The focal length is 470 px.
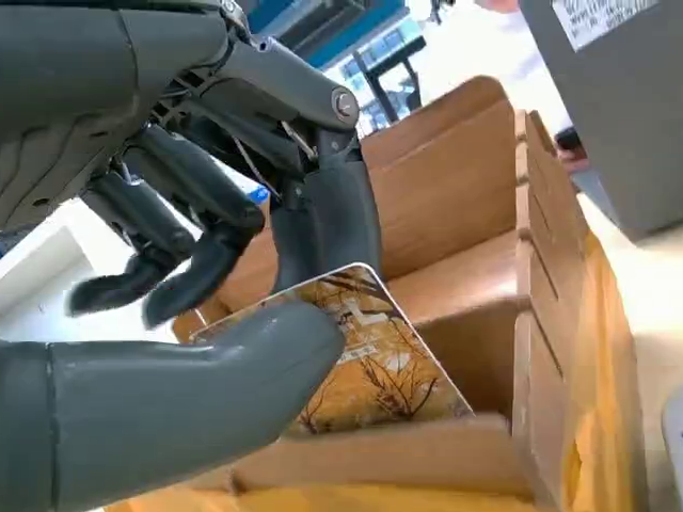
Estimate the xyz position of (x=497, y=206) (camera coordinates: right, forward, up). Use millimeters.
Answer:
(70, 216, 22)

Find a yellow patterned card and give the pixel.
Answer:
[372, 368]

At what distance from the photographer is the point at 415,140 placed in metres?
0.22

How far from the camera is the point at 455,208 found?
0.22 meters

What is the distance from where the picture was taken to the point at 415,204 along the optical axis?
226 mm

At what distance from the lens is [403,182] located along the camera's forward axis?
22.4 centimetres

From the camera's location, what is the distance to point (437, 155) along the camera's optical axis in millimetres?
215

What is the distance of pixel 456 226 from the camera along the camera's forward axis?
0.738ft

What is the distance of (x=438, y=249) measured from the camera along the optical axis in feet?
0.76

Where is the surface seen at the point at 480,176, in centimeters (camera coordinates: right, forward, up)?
(6.2, 21.4, 3.6)

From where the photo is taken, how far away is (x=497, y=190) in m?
0.21
